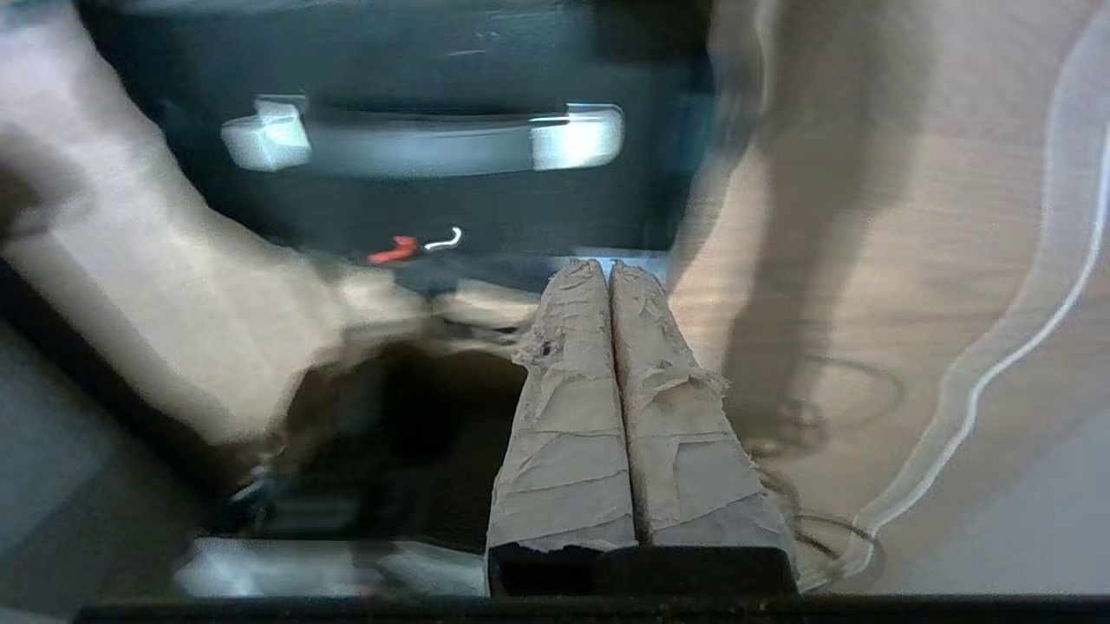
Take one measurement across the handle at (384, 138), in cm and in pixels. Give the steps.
True size ≈ 22.2 cm
Endpoints: (221, 134), (621, 144)
Size in the image = √((621 − 221)² + (144 − 134)²) = 400 px
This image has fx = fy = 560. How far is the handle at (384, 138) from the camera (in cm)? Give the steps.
Depth = focal length × true size ÷ size in the image = 560 × 22.2 ÷ 400 = 31.1 cm
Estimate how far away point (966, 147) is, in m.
0.431
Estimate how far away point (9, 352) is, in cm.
57.6
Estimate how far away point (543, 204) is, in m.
0.326
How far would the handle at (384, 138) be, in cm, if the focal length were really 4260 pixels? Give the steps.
Depth = focal length × true size ÷ size in the image = 4260 × 22.2 ÷ 400 = 236.4 cm
